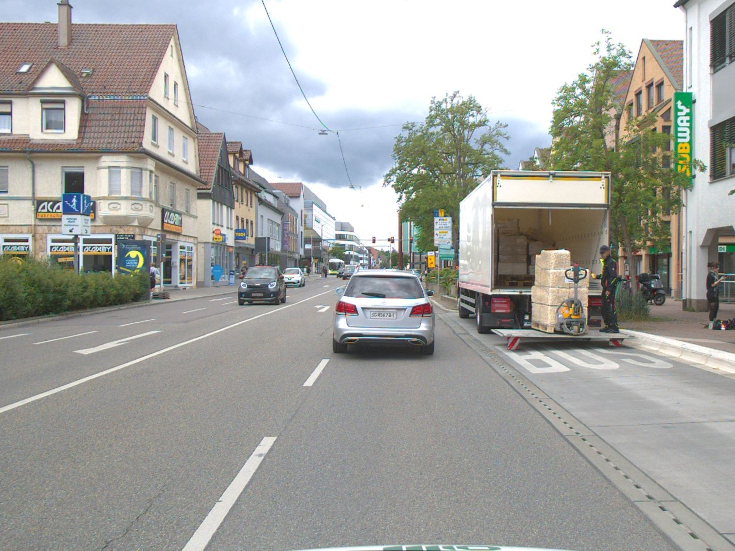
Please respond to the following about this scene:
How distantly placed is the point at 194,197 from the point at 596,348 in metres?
40.9

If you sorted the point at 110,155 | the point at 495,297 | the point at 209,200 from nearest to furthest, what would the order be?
the point at 495,297, the point at 110,155, the point at 209,200

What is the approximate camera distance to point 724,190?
22.9 metres

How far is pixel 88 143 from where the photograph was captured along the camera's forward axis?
39499mm

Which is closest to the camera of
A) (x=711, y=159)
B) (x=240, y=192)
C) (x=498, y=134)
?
(x=711, y=159)

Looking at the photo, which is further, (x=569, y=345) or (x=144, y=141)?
(x=144, y=141)

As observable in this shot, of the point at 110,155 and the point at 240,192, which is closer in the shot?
the point at 110,155

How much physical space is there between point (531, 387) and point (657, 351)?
4.35 meters

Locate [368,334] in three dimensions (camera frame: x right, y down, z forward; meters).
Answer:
(0.02, 0.92, 12.16)

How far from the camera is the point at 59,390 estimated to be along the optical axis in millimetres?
8952

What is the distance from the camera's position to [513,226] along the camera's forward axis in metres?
21.6

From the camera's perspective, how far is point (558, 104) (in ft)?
75.0

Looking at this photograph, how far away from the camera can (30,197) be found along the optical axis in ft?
130

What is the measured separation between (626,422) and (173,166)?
3951cm

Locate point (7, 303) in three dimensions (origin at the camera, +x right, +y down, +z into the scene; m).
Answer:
(-9.72, 0.73, 20.54)

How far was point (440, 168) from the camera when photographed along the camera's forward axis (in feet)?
238

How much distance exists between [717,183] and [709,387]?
54.0 ft

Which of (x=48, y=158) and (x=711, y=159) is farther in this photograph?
(x=48, y=158)

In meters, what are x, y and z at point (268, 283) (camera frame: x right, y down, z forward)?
(-4.09, 0.32, 30.82)

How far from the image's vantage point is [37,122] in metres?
39.6

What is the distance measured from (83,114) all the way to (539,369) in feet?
115

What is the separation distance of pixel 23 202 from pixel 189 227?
11754 millimetres

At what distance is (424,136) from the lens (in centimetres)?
6653
